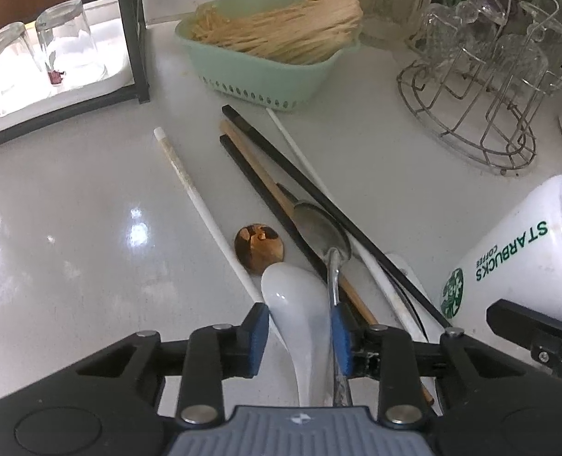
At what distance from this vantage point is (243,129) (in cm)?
26.5

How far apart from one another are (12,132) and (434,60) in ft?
1.332

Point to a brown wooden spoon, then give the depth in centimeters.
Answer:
(259,241), 21.0 centimeters

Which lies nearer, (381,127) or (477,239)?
(477,239)

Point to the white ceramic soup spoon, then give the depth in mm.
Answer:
(299, 306), 159 mm

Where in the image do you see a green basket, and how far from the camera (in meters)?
(266,66), 0.223 meters

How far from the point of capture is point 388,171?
0.261m

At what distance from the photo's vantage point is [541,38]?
25.0 cm

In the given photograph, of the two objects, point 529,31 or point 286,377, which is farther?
point 529,31

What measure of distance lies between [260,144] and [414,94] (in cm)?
18.3

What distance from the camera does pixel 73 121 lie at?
267 millimetres

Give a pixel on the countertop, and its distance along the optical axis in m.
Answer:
[72, 228], 0.214 m

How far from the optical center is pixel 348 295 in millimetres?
201

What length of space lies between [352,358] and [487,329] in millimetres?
96

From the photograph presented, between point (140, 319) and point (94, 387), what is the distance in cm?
13.3

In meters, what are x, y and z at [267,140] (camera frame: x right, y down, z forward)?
(-0.011, -0.066, 0.256)

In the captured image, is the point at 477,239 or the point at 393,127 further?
the point at 393,127

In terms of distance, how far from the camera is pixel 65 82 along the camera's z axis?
26.7 centimetres

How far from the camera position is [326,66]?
227 mm

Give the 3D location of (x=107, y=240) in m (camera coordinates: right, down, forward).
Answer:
(-0.116, 0.008, 0.212)

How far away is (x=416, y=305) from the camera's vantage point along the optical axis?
20.2cm
